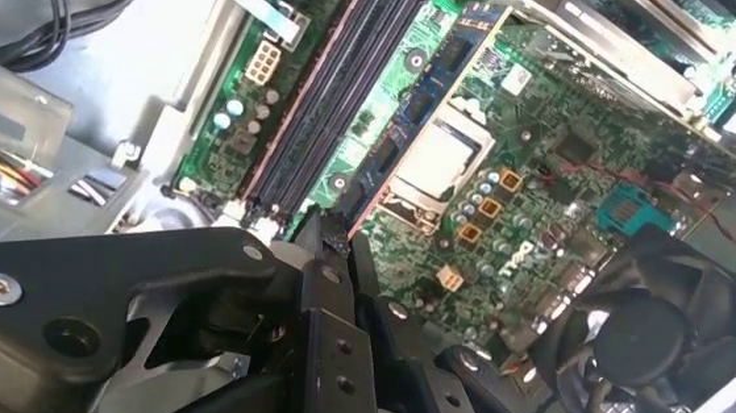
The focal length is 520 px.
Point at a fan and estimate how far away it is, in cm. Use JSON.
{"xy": [644, 351], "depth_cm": 22.9}
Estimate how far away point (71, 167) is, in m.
0.258
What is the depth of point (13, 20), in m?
0.265
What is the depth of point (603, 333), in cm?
25.3
